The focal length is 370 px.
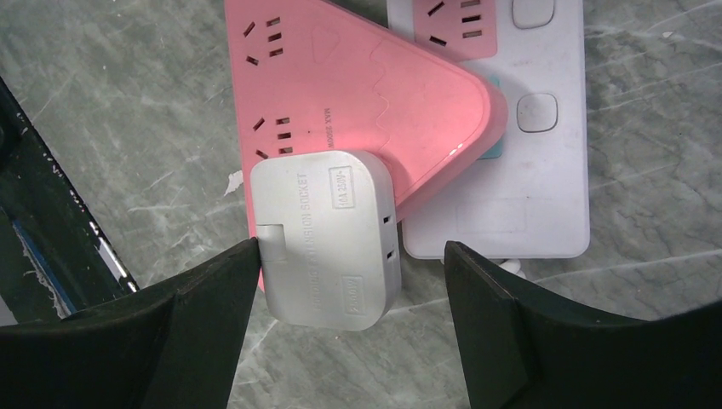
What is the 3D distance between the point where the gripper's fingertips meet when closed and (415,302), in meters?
0.074

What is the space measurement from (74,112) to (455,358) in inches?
11.96

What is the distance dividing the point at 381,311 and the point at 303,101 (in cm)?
8.9

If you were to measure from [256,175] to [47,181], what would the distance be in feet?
0.783

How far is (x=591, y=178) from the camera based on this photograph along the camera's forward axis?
0.571 ft

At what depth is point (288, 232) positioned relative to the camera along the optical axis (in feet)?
0.450

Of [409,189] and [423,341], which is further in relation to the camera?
[423,341]

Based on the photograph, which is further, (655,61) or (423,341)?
(423,341)

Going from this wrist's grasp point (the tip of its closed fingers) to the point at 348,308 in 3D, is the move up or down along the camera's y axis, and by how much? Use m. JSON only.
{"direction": "down", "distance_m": 0.018}

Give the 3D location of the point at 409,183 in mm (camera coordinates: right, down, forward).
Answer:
(15, -7, 133)

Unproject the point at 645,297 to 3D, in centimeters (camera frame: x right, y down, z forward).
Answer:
(13.1, 4.5, 17.3)

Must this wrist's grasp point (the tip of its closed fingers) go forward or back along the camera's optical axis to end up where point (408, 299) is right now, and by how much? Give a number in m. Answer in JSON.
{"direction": "forward", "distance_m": 0.056}

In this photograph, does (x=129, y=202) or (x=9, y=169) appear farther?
(x=9, y=169)

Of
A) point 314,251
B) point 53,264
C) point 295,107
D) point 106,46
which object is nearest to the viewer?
point 314,251

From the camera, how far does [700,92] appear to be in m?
0.159

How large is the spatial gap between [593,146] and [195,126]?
22.5 centimetres

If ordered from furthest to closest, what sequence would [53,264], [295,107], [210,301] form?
[53,264] → [295,107] → [210,301]

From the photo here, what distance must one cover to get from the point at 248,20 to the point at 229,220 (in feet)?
0.397

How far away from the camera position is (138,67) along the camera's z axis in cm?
24.1

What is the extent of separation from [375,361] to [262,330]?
0.075 metres

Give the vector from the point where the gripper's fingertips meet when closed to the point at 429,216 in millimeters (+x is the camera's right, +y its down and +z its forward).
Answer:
(34, -13, 18)

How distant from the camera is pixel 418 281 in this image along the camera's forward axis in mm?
203

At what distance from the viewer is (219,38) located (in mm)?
222

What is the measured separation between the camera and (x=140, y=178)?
25.0 centimetres

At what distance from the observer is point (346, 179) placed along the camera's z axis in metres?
0.125

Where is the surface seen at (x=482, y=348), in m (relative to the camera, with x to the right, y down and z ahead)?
(0.032, 0.040, 0.101)

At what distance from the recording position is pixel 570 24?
0.143 meters
